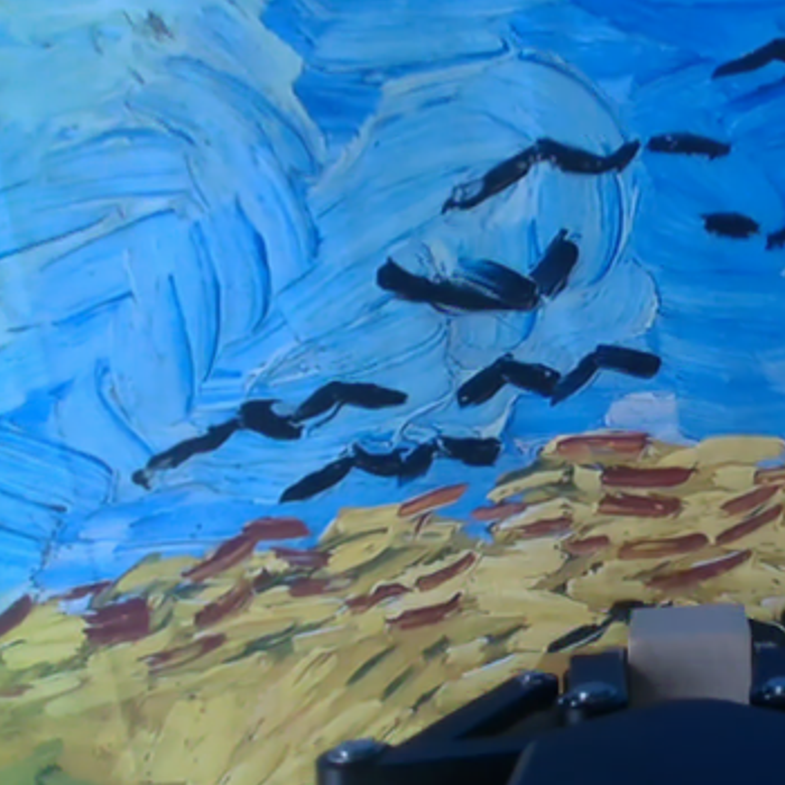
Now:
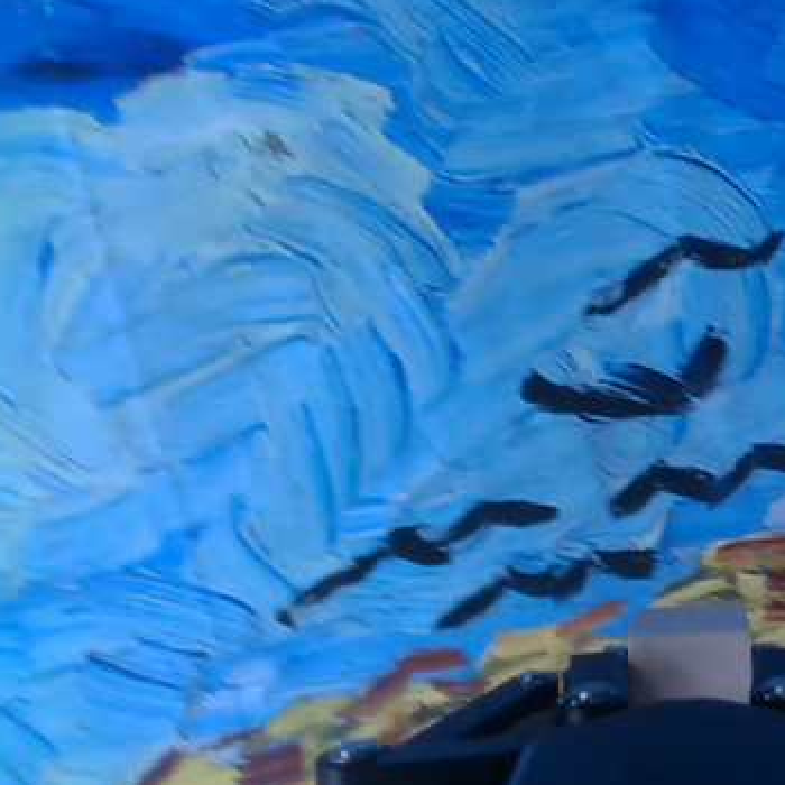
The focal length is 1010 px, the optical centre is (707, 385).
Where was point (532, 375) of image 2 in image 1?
[388, 264]
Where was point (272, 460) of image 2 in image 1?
[137, 328]
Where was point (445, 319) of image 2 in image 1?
[308, 203]
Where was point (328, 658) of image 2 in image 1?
[178, 519]
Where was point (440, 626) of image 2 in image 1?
[287, 498]
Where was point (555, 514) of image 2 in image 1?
[404, 399]
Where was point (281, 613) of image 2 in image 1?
[137, 474]
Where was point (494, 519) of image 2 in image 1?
[346, 400]
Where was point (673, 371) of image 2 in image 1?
[526, 270]
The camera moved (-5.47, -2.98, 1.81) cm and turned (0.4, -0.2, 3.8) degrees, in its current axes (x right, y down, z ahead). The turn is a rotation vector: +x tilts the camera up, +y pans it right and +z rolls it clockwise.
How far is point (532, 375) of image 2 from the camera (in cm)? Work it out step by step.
In image 1: (388, 264)
Lens distortion: small
Corrected for the turn = (388, 264) rotated by (-0.4, 0.2, -3.8) degrees = (385, 293)
Parallax in x = 385 − 532 = -147 px
Pixels from centre = 385 − 707 = -322 px
Depth = (focal length × move right − pixels from centre × move ahead) ÷ parallax = (1010 × (-5.47) − (-322) × 1.81) ÷ (-147) = (-5524.7 − (-582.82)) ÷ (-147) = -4941.88 ÷ (-147) = 33.6 cm
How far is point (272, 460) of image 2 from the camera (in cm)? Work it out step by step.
In image 1: (137, 328)
Lens distortion: small
Corrected for the turn = (137, 328) rotated by (-0.4, 0.2, -3.8) degrees = (139, 373)
Parallax in x = 139 − 272 = -133 px
Pixels from centre = 139 − 707 = -568 px
Depth = (focal length × move right − pixels from centre × move ahead) ÷ parallax = (1010 × (-5.47) − (-568) × 1.81) ÷ (-133) = (-5524.7 − (-1028.08)) ÷ (-133) = -4496.62 ÷ (-133) = 33.8 cm
